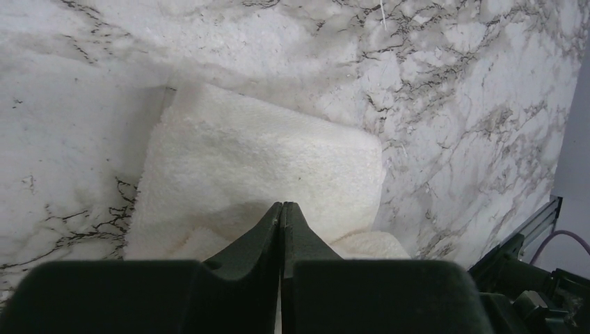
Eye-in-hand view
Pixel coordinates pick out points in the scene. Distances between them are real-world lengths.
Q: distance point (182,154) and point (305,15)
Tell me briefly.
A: Approximately 10.0cm.
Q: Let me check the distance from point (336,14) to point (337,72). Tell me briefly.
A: ~3.3cm
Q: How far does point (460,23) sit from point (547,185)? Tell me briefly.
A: 49.3cm or so.
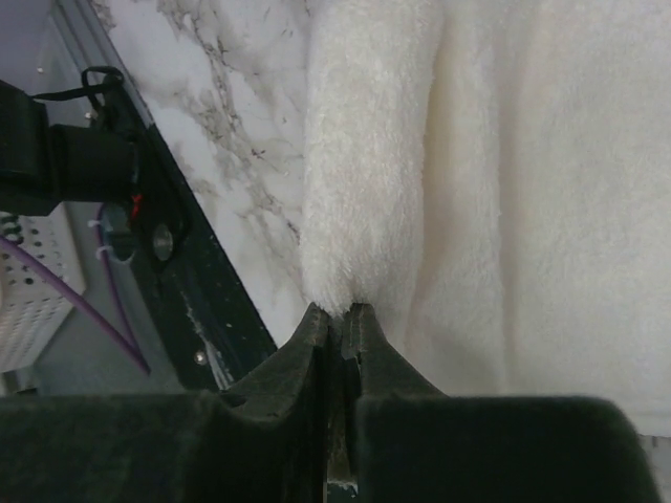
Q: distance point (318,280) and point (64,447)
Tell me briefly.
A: Approximately 10.6cm.
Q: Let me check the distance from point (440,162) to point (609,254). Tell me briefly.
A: ~6.6cm
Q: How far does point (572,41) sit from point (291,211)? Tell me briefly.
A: 17.8cm or so.
